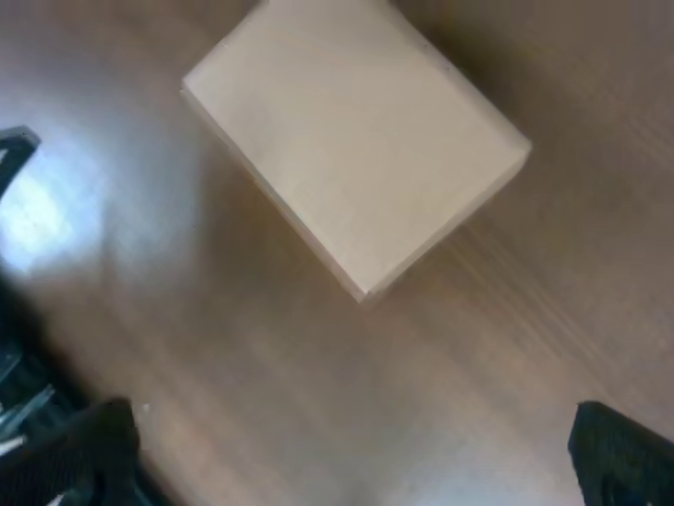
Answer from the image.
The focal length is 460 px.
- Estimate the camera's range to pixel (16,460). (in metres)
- ~0.067 metres
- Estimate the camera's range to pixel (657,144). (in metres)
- ~0.347 metres
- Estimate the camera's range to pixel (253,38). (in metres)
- ~0.310 metres
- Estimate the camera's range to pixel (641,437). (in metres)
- ~0.072 metres
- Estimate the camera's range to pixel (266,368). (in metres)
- ~0.398 metres
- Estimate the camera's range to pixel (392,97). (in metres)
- ~0.287 metres
